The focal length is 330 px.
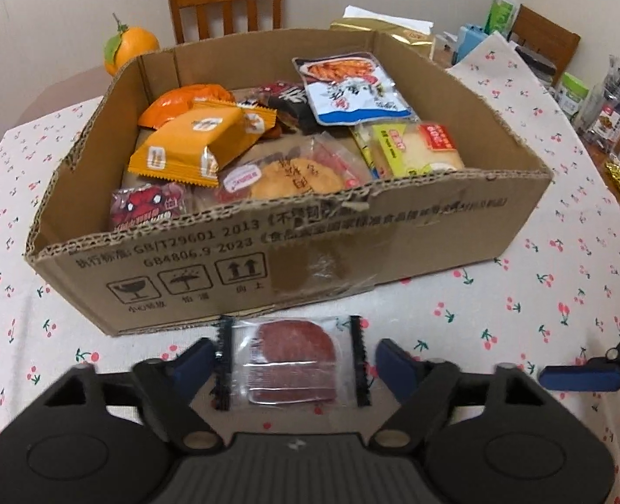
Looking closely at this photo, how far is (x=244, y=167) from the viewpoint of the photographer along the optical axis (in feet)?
0.587

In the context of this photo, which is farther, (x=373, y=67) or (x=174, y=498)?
(x=373, y=67)

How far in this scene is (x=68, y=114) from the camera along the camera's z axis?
1.022 feet

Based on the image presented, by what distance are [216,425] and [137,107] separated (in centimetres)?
26.4

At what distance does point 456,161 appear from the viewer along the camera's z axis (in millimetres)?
189

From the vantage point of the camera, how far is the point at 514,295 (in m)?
0.183

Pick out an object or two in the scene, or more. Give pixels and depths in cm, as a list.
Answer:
- cardboard box (344, 253): 14.2 cm
- counter (519, 306): 17.8 cm

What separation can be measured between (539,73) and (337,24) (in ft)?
0.969

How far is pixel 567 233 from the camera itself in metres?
0.221

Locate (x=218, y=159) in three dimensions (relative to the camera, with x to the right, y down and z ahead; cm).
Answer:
(-5.4, -5.6, 18.5)

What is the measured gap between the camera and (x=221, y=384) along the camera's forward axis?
0.144 metres

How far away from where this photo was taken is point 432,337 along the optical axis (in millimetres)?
166

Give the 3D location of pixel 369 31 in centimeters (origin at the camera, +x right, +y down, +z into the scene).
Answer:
(6.4, -23.1, 28.0)

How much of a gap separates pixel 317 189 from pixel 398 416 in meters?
0.130

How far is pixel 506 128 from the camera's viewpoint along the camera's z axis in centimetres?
16.3

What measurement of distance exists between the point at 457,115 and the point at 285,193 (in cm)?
14.6

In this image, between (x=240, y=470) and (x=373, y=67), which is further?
(x=373, y=67)

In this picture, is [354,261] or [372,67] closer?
[354,261]
